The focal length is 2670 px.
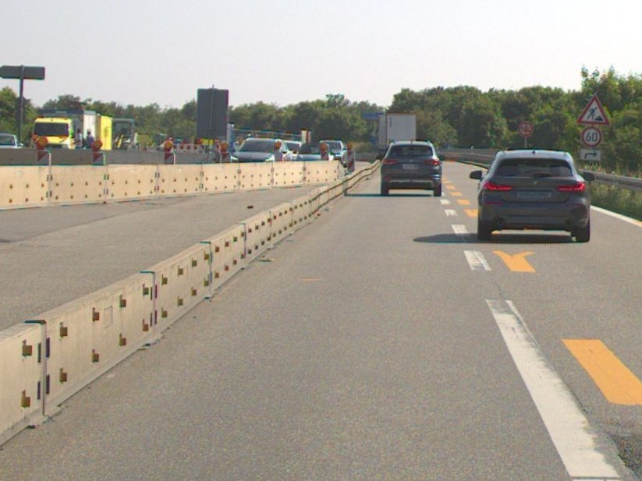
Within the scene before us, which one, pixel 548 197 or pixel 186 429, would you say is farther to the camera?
pixel 548 197

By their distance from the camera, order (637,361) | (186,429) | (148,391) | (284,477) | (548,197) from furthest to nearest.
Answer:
(548,197) → (637,361) → (148,391) → (186,429) → (284,477)

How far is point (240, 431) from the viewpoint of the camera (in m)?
14.1

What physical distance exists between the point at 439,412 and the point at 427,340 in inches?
220

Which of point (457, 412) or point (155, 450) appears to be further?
point (457, 412)

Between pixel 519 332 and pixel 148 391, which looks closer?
pixel 148 391

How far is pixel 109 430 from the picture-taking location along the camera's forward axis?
13.9 metres

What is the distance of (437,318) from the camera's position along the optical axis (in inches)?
898

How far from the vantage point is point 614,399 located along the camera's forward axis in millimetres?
15914

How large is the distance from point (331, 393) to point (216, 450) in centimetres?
302

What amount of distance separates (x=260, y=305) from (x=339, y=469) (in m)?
12.4

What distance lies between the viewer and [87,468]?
12.3 m

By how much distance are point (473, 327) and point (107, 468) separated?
9905mm

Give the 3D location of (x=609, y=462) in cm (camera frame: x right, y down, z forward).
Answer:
(137, 105, 1270)

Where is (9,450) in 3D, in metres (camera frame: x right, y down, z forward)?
(-1.46, 0.98, 12.70)

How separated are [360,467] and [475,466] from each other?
0.54 meters

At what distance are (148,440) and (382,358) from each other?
567 cm

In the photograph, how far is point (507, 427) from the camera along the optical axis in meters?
14.2

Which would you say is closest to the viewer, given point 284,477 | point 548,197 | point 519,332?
point 284,477

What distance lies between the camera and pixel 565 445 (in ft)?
43.9

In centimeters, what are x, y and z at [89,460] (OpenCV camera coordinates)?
(-108, 102, 1261)

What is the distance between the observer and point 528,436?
1375 centimetres

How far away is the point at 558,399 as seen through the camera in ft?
51.9
